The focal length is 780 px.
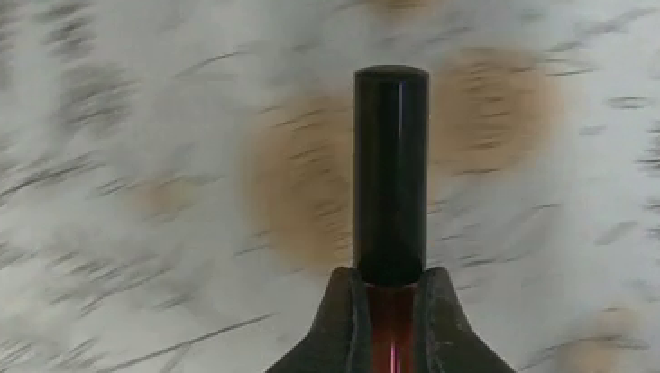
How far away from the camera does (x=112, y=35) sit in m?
0.194

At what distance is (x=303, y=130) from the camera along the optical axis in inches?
7.54

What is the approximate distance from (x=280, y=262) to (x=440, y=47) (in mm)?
67

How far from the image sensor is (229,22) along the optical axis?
189mm

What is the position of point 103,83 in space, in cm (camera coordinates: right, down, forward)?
(-5.5, -2.5, 19.7)

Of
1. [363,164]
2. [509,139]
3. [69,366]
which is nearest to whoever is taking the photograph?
[363,164]

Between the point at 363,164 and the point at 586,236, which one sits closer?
the point at 363,164

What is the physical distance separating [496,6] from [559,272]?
2.63 inches

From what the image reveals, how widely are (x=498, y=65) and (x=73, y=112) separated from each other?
10.5 cm

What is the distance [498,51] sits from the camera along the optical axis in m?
0.181

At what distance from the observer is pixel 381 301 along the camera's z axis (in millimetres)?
126

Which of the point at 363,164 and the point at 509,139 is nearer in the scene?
the point at 363,164

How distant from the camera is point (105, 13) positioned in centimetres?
19.3

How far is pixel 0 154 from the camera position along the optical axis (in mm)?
204

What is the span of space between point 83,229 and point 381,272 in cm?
9.8

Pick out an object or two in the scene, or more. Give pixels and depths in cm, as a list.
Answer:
- thin red tube (392,172): 13.5 cm

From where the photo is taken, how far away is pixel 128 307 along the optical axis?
0.208 metres

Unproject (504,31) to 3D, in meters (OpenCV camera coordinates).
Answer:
(0.041, -0.036, 0.180)
